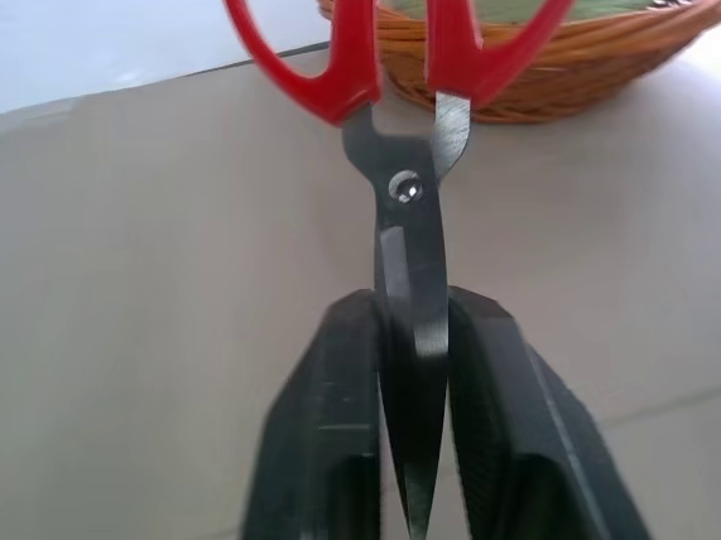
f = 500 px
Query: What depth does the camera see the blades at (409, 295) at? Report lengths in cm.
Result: 8.4
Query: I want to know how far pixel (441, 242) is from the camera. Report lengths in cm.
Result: 8.7
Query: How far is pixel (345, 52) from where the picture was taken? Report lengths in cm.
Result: 10.8
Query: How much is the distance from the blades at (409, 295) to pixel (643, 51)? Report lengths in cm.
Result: 26.5
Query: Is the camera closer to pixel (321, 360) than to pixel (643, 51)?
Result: yes
